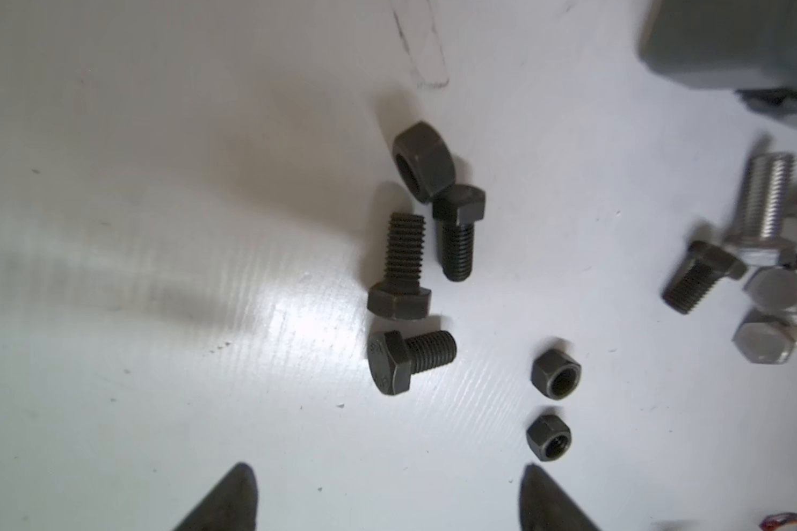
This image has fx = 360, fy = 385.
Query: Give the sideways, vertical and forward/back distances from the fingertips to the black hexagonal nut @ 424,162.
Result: 10 mm to the right, then 70 mm up, then 45 mm forward
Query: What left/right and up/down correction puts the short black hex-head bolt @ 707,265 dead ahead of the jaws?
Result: 154 mm to the right, then 16 mm up
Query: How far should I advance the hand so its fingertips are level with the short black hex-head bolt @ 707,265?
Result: 96 mm
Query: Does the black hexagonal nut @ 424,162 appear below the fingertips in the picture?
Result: no
